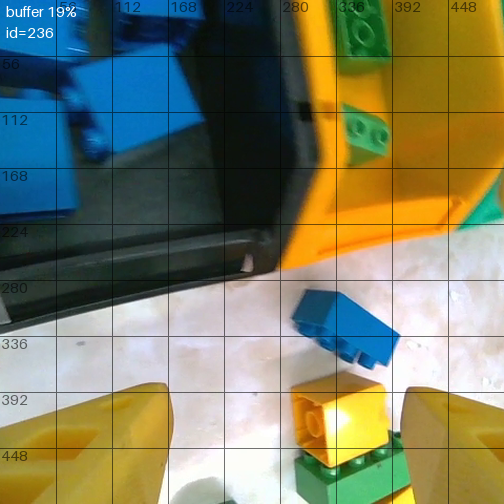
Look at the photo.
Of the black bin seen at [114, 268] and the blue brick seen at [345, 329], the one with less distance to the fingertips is the black bin.
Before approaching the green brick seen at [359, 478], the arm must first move 1.4 inches right and 4.7 inches down.
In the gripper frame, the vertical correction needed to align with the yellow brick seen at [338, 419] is 3.5 inches down.
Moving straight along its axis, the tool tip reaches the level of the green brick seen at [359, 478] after 2.7 inches.
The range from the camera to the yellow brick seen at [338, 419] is 7.9 inches.
